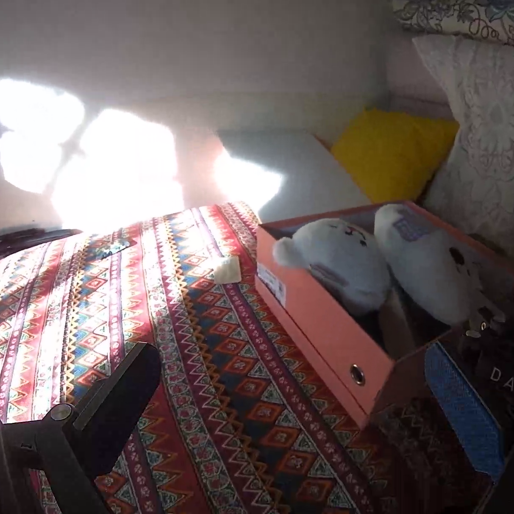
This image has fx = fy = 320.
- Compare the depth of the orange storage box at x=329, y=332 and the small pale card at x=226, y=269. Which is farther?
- The small pale card
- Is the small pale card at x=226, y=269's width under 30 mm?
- No
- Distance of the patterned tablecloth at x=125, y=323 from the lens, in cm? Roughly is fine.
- 43 cm
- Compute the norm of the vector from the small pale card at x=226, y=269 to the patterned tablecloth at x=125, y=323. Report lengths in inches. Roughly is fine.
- 8 in
